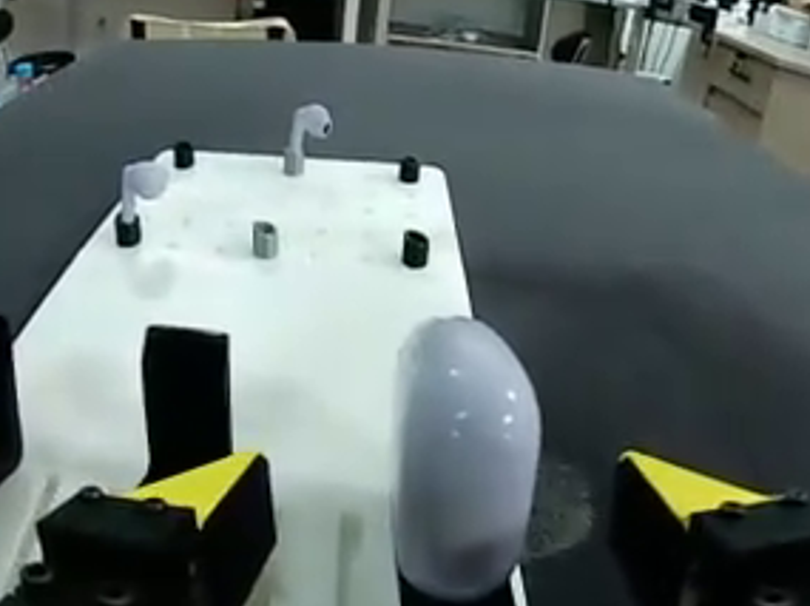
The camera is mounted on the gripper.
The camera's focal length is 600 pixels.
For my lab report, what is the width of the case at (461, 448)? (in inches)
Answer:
0.9
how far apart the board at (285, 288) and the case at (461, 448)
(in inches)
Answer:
5.5
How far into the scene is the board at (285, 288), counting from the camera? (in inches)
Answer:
8.5
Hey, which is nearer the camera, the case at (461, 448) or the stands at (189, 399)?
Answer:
case
